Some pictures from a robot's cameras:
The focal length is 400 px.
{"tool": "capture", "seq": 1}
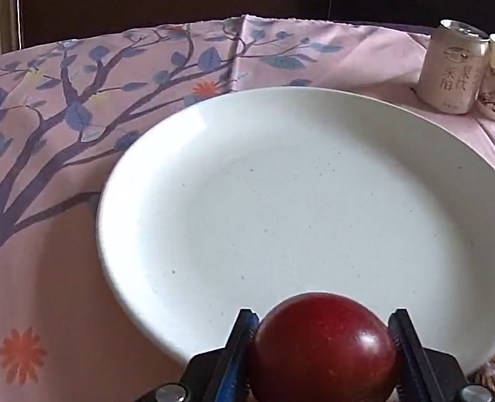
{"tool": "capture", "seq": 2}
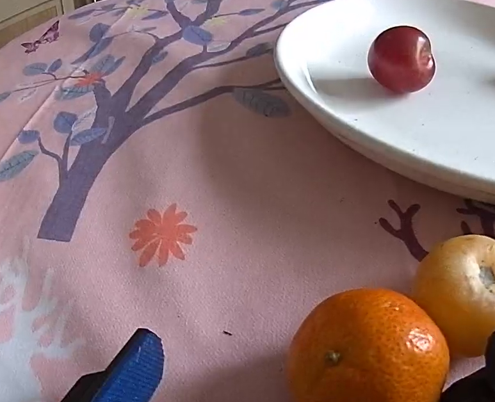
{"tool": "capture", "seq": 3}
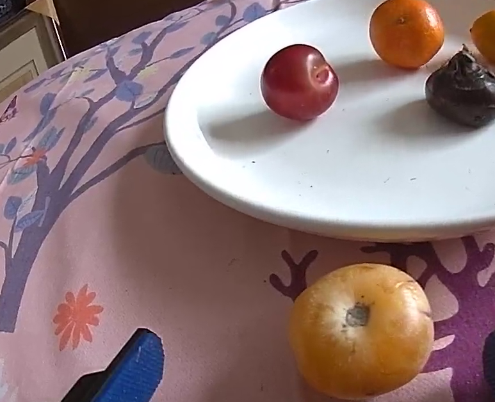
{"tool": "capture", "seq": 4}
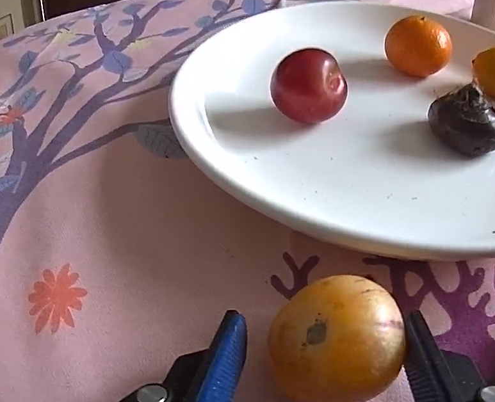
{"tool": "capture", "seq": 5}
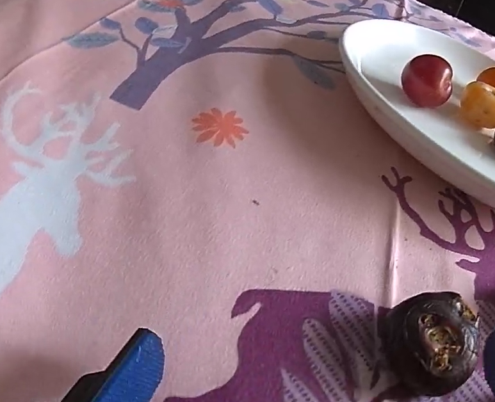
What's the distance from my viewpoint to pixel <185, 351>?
134 mm
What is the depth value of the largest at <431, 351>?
126 mm
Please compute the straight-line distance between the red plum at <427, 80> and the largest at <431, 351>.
200 mm
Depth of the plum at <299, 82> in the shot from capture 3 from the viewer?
190 mm
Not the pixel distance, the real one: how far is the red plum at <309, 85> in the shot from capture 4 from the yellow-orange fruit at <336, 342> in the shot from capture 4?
132 mm
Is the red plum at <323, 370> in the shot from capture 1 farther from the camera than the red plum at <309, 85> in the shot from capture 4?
No
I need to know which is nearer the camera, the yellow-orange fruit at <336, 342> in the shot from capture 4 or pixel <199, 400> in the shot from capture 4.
Pixel <199, 400> in the shot from capture 4
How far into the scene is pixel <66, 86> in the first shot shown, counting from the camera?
382 mm
